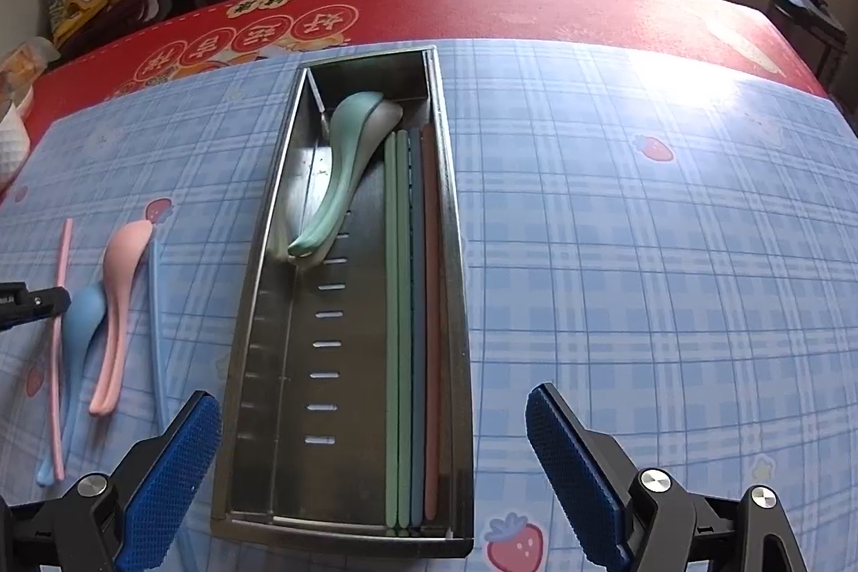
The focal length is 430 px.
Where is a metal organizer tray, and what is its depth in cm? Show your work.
Location: (302, 448)
Edges: (240, 302), (464, 302)
Size in pixels = 464 - 240 = 224 px
Actual size ~ 9.5 cm
Depth = focal length * actual size / size in pixels = 430 * 9.5 / 224 = 18.2 cm
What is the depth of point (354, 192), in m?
0.249
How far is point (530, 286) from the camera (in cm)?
20.2
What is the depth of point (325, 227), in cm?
21.3
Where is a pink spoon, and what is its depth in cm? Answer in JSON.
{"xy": [129, 240], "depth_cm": 25.3}
